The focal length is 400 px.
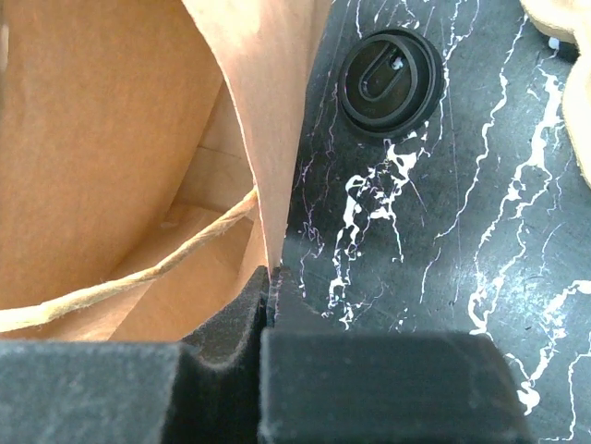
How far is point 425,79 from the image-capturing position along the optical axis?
314mm

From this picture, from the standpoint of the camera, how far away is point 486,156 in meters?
0.312

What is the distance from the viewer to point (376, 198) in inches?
14.60

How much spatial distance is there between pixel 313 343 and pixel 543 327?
33.0 centimetres

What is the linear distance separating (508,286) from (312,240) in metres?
0.186

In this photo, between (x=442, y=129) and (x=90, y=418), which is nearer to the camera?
(x=90, y=418)

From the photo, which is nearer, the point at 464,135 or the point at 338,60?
the point at 464,135

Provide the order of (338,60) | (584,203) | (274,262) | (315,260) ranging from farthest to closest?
(315,260)
(338,60)
(584,203)
(274,262)

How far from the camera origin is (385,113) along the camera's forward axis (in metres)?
0.326

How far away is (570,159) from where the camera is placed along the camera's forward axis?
0.279 m

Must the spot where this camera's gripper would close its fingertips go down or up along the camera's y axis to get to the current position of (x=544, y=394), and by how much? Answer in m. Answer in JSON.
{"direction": "down", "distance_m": 0.112}

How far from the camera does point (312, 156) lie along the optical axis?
0.408 m

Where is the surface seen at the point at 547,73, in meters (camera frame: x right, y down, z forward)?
(0.178, -0.105, 0.283)

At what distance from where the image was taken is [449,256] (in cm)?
33.6

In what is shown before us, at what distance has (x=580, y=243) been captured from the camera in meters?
0.280

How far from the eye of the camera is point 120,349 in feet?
0.106

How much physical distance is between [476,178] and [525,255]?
70mm

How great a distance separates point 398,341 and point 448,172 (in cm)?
32.3

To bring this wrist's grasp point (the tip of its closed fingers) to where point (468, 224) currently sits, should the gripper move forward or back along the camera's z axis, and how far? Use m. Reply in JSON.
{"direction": "forward", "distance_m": 0.176}

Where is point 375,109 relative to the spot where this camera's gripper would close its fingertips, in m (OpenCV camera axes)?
(0.075, -0.111, 0.182)

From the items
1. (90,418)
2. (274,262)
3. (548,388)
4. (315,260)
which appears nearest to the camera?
(90,418)

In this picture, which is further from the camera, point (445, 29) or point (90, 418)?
point (445, 29)

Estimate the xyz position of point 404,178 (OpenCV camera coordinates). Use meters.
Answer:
(0.096, -0.039, 0.353)

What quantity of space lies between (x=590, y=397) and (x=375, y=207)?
215mm

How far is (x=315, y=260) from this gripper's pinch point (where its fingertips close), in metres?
0.272

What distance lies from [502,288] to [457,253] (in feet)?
0.139

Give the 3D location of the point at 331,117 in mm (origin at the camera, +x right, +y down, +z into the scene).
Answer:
(35, -102, 391)
